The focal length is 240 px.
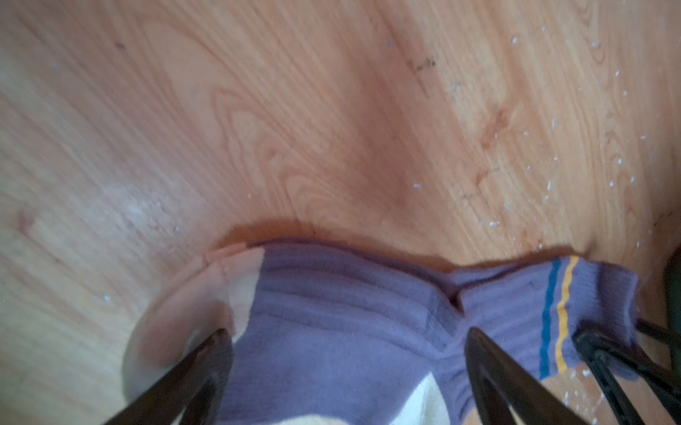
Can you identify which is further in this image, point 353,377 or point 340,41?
point 353,377

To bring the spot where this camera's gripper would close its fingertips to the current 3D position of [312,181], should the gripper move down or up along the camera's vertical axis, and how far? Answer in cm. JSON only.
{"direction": "up", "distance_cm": 6.1}

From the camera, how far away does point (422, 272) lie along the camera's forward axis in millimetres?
141

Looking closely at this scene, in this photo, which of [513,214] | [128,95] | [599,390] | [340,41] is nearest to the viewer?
[128,95]

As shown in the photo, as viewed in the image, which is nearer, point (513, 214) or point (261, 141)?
point (261, 141)

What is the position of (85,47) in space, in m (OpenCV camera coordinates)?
(-0.090, -0.051, 0.082)

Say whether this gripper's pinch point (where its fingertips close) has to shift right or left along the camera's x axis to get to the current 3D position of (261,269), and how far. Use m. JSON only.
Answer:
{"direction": "left", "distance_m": 0.036}

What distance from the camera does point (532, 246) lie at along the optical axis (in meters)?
0.176

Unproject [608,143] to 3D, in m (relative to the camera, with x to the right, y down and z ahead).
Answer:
(0.204, -0.044, 0.185)

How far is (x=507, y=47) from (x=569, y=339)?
0.686 ft

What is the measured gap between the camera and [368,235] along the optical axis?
0.129m

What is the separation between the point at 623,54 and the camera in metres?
0.174

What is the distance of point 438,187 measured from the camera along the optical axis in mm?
139

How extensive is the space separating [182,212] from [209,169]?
2.0cm

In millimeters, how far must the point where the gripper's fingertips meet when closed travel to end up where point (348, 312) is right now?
25

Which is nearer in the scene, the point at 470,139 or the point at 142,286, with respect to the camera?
the point at 142,286

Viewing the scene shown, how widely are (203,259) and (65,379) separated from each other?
2.65 inches

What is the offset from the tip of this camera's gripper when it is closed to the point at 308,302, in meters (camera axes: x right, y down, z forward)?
(-0.016, -0.009, 0.016)

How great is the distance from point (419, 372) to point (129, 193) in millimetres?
170

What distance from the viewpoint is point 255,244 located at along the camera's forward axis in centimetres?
10.9

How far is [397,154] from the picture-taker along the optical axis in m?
0.127

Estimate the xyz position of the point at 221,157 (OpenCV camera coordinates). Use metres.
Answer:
(-0.052, -0.019, 0.100)

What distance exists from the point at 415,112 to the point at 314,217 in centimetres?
7.4

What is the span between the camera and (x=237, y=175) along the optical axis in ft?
0.340

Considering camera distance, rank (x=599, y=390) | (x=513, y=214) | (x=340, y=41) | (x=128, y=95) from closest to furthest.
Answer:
1. (x=128, y=95)
2. (x=340, y=41)
3. (x=513, y=214)
4. (x=599, y=390)

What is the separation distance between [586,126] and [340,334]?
218 millimetres

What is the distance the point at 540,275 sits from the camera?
16.9 cm
